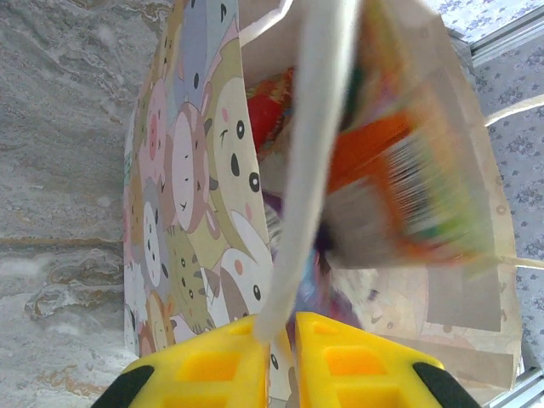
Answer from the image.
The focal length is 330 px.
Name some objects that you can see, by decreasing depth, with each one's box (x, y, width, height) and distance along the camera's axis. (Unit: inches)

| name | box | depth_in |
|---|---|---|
| red snack packet | [246, 68, 47, 85] | 9.2 |
| cartoon animal paper bag | [123, 0, 173, 406] | 5.7 |

